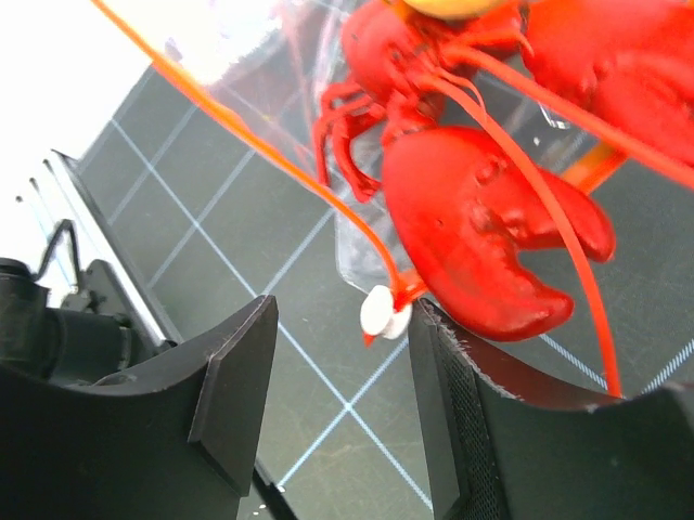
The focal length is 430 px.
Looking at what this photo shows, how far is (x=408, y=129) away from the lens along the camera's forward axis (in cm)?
14.9

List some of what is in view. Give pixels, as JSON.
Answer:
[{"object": "zipper", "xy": [278, 157]}]

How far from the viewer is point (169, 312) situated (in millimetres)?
354

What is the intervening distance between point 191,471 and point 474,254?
0.289 ft

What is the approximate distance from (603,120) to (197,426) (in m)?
0.123

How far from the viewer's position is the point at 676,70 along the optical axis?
104mm

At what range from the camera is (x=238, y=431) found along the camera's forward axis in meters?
0.101

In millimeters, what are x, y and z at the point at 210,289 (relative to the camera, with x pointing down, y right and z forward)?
(24, -110, 339)

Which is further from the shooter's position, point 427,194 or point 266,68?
point 266,68

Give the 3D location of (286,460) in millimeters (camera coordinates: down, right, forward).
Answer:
(129, -40, 271)

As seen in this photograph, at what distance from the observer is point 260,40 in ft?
1.161

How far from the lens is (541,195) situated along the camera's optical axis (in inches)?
4.40

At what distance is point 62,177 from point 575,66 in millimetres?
546

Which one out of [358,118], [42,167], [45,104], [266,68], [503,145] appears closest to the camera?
[503,145]

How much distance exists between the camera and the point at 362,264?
280 mm

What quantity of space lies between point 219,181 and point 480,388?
334mm

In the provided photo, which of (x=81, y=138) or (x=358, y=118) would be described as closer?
(x=358, y=118)

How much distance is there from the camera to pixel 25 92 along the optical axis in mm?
465
